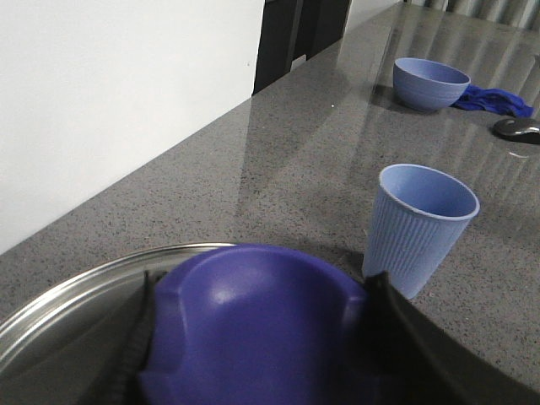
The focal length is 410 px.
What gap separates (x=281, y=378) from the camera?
105mm

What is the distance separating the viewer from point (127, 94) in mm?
433

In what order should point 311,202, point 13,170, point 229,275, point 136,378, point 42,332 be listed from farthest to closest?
point 311,202 → point 13,170 → point 42,332 → point 229,275 → point 136,378

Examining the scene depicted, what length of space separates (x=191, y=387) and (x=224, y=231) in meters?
0.34

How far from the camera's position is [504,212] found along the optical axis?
1.836 ft

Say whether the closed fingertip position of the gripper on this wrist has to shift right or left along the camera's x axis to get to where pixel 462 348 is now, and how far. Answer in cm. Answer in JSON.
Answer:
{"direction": "right", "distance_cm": 3.7}

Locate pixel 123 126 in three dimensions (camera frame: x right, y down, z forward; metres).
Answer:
(-0.156, -0.063, 0.445)

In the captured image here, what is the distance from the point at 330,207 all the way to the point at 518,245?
22.8 centimetres

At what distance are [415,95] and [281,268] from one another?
0.76 m

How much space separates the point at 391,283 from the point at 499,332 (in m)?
0.11

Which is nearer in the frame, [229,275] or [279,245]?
[229,275]

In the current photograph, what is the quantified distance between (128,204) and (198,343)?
35.6 cm

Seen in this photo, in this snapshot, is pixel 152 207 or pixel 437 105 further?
pixel 437 105

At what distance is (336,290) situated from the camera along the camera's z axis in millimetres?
116

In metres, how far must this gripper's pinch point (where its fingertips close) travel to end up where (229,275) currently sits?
0.01

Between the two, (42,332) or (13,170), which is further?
(13,170)

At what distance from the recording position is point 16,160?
13.02 inches

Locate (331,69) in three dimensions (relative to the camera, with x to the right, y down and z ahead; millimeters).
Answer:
(143, -274, 983)

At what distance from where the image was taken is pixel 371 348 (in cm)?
10.6

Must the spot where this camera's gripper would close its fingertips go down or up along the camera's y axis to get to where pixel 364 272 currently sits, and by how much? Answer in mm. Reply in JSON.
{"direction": "down", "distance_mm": 50}

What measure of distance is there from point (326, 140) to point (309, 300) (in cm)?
55.3

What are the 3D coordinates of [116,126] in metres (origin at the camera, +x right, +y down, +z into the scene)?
(-0.160, -0.062, 0.432)

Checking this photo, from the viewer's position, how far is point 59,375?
0.07 meters

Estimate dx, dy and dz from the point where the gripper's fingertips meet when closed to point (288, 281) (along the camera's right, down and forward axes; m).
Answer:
(0.006, -0.005, 0.005)

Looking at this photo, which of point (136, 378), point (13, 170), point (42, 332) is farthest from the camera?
point (13, 170)

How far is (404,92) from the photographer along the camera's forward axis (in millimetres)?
818

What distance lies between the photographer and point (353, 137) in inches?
26.77
